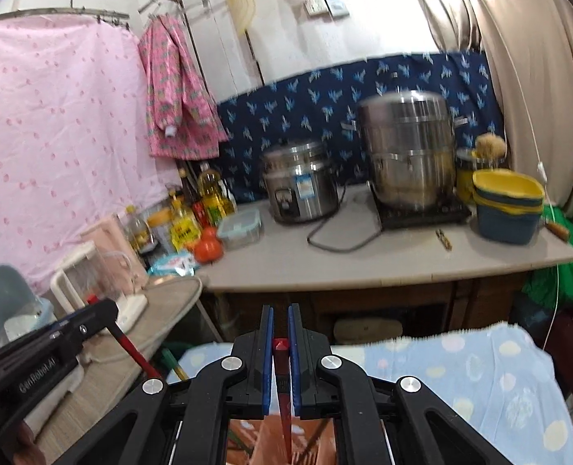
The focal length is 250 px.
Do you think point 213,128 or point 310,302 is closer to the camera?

Point 310,302

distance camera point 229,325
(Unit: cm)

86.0 cm

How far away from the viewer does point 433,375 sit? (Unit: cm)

29.3 cm

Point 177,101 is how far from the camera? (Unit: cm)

85.4 cm

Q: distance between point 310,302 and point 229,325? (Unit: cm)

32.0 cm

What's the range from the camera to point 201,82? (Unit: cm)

89.9 cm

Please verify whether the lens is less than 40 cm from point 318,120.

No

